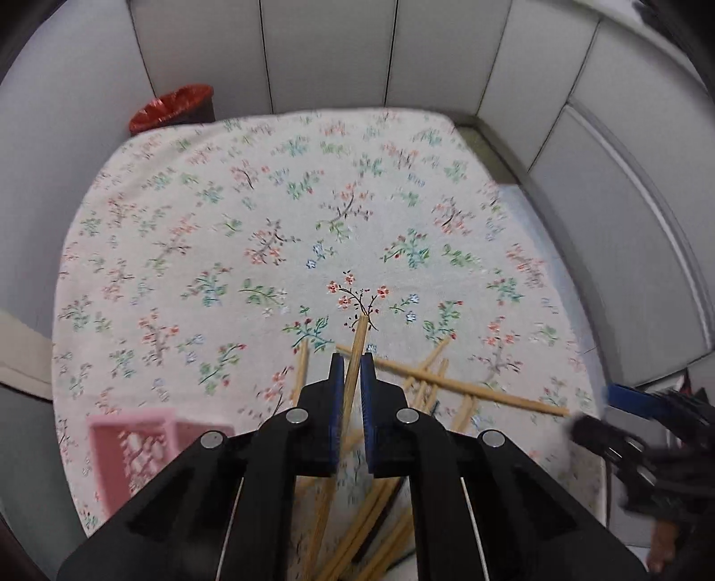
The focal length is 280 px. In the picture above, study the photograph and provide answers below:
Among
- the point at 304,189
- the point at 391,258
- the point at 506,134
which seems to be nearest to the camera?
the point at 391,258

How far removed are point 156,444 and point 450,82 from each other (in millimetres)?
1197

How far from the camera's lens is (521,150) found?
71.1cm

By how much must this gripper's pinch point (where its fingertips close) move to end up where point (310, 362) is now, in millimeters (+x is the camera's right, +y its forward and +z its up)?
(-33, 87, -20)

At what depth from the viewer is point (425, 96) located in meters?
0.80

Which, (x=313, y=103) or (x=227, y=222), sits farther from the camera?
(x=313, y=103)

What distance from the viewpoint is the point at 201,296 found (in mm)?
235

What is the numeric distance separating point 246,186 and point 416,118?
0.29m

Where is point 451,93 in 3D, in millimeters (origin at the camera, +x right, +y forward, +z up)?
(374, 781, 763)

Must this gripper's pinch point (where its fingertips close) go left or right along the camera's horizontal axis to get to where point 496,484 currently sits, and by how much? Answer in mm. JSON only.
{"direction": "right", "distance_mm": 33}

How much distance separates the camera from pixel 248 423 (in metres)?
0.19

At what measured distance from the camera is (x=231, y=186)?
294mm

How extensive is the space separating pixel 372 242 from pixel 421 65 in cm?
86.1

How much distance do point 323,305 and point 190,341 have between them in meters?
0.13

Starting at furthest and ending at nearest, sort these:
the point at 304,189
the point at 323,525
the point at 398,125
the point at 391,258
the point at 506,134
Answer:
the point at 506,134 → the point at 398,125 → the point at 304,189 → the point at 391,258 → the point at 323,525

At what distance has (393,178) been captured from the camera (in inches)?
12.15

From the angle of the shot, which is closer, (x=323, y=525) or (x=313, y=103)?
(x=323, y=525)

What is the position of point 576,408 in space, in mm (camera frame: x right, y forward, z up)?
(230, 193, -115)

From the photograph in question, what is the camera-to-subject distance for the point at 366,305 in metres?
0.24

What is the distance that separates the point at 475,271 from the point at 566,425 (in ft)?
0.63

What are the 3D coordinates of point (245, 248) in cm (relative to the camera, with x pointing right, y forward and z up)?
(-10.7, 25.9, 4.7)

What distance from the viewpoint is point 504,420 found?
0.20m

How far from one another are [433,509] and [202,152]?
44.6cm

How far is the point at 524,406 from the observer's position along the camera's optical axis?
200mm

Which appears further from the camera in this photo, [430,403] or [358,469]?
[430,403]

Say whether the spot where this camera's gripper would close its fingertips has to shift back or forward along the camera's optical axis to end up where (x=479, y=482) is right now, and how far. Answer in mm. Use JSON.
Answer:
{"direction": "back", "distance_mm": 77}

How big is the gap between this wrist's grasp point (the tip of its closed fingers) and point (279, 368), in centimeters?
10.5
